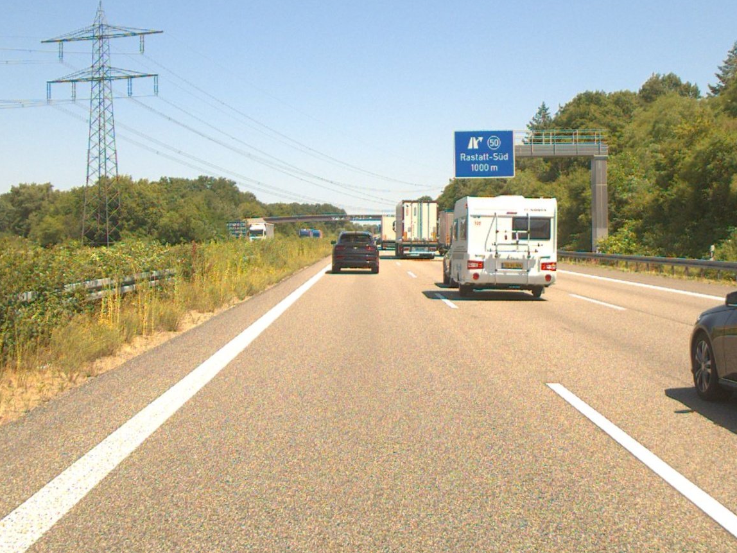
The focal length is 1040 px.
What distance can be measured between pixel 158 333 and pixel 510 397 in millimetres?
7636

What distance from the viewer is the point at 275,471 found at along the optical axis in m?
6.74

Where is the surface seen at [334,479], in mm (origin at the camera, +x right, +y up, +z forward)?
(-211, -1213, 6571)

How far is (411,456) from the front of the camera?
7252mm

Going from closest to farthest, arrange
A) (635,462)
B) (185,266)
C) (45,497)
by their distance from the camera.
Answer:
(45,497), (635,462), (185,266)

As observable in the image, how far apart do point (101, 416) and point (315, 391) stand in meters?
2.24

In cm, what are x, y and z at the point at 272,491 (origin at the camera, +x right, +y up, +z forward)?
(-58, -124, 638)

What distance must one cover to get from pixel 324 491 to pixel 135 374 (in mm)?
5738

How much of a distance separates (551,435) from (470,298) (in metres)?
17.7

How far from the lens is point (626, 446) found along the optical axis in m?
7.66

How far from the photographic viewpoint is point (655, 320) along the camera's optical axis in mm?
19462

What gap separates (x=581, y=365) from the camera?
12518 millimetres

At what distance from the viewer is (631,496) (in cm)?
619

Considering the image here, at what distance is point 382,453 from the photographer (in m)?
7.30

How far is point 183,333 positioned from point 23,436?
8.77 meters

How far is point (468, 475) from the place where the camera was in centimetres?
674

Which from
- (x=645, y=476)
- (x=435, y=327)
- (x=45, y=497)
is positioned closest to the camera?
(x=45, y=497)

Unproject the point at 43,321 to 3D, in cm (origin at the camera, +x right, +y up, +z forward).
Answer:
(-401, -53, 1291)

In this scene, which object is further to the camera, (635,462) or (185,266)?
(185,266)

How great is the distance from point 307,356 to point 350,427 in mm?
5022

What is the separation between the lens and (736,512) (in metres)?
5.85

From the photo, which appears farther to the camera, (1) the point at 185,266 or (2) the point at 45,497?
(1) the point at 185,266

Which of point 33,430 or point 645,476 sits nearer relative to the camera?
point 645,476
